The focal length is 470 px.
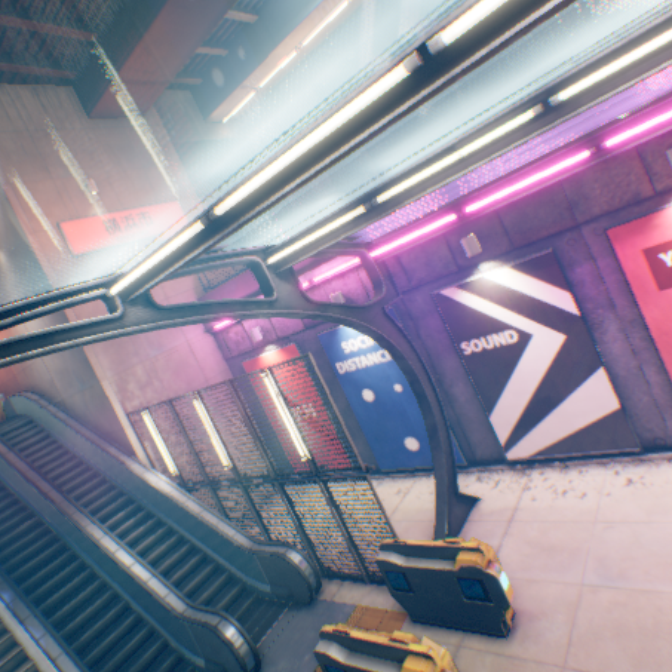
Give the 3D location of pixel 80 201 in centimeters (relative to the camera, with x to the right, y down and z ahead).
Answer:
(-780, -413, 1363)

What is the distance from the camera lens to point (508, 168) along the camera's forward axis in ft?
31.1

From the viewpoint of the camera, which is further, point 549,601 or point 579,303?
point 579,303

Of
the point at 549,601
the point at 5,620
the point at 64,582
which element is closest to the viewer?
the point at 549,601

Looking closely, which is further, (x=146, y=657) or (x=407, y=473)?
(x=407, y=473)

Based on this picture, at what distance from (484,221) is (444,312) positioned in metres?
2.19

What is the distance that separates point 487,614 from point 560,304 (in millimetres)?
5710

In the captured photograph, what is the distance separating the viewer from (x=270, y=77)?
17737 mm

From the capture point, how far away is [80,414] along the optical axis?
14336 mm

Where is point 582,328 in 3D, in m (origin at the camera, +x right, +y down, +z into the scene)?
(4.72, -0.17, 9.74)

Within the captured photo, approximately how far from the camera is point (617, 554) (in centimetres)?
816

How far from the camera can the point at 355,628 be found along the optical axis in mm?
7021

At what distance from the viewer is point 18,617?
28.7 feet

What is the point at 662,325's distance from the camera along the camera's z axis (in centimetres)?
904

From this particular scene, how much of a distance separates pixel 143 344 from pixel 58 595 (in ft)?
22.0

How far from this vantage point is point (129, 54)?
495 inches

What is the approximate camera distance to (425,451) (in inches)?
507

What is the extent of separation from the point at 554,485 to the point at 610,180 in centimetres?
610

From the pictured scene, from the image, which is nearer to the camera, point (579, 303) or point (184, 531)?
point (579, 303)

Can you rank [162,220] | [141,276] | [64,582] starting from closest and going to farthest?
1. [141,276]
2. [64,582]
3. [162,220]

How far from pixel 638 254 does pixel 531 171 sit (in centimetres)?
241

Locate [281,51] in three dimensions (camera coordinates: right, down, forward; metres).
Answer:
(-1.99, -10.16, 16.40)

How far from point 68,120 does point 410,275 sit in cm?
1174
